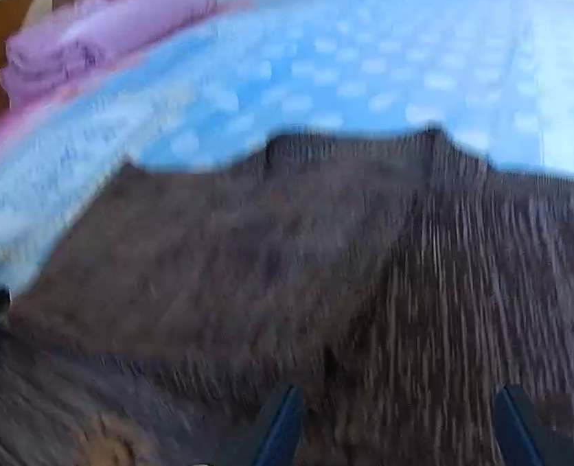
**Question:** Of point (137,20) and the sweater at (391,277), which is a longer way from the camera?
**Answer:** Point (137,20)

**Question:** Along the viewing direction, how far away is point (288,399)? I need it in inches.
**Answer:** 4.0 inches

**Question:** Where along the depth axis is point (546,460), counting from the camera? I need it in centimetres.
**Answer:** 6.2 centimetres

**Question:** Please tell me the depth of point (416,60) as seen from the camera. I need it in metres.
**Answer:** 0.427 metres

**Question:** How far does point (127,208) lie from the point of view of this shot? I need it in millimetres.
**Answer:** 307 millimetres

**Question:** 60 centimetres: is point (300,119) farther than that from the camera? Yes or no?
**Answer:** No

